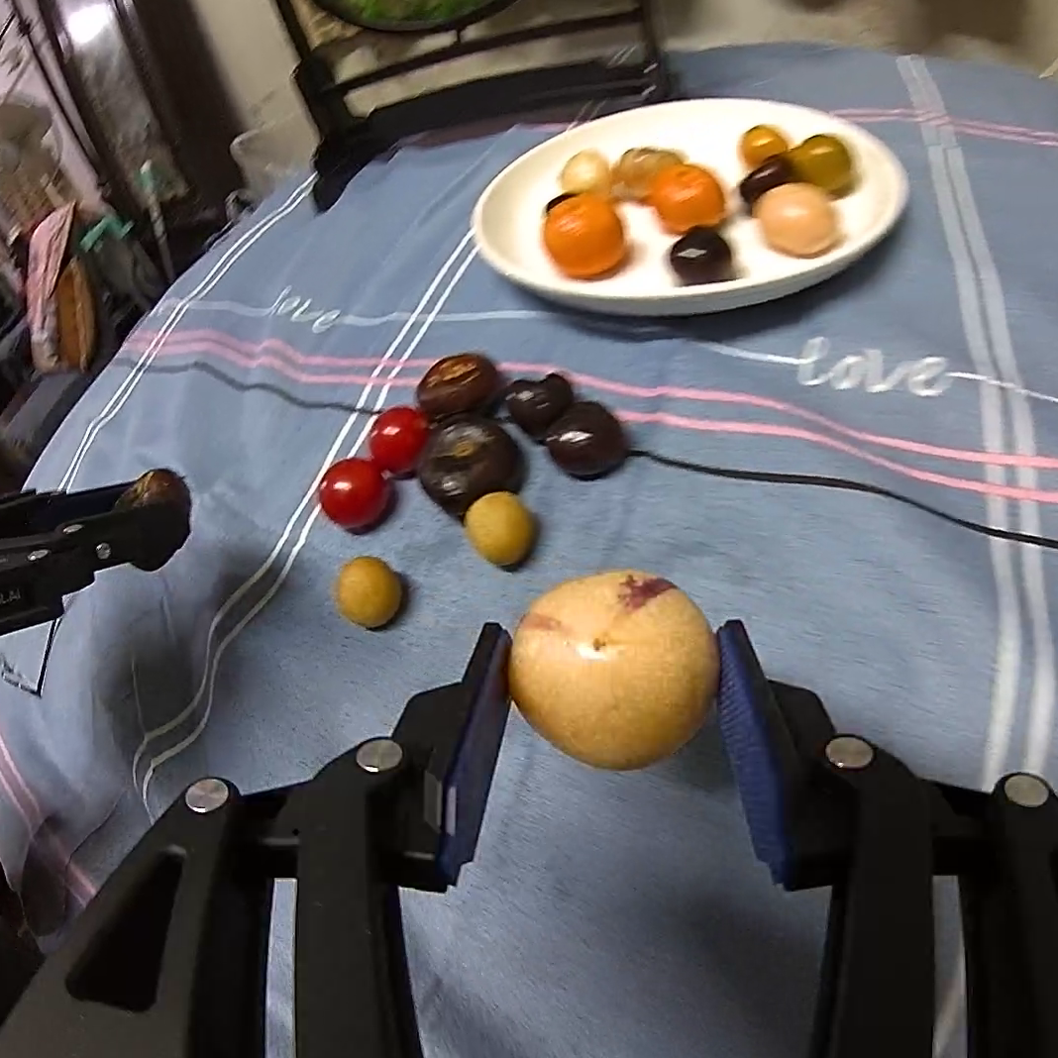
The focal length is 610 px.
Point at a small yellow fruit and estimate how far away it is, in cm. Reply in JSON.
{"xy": [501, 528], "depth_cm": 22.1}
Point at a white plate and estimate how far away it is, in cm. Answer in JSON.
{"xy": [704, 130], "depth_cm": 38.7}
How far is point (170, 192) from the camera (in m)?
1.223
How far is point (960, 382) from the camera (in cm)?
22.8
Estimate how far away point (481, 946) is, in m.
0.144
